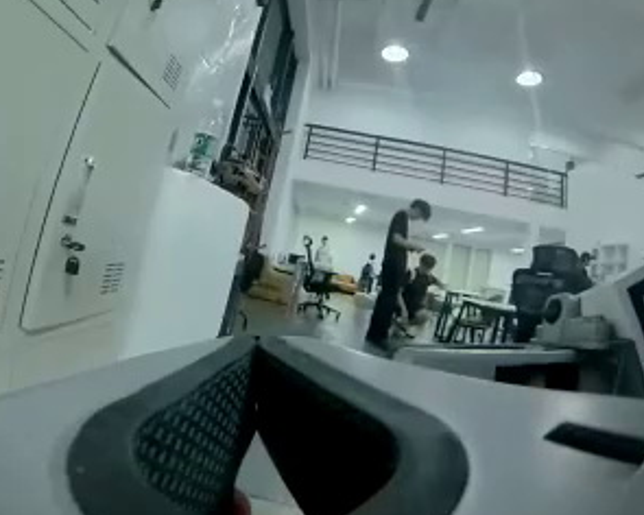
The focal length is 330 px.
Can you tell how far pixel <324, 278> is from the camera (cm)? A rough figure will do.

496 cm.

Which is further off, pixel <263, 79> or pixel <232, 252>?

Pixel <263, 79>.

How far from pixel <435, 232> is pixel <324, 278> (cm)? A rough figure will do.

214 cm.

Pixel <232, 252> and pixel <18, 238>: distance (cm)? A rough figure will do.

77 cm.

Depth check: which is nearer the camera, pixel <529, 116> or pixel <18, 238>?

Pixel <18, 238>.

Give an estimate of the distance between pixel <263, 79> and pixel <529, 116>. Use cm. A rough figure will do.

489 cm.

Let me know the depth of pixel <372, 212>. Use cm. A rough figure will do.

553 cm.

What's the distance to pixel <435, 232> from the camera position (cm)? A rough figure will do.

567 cm.

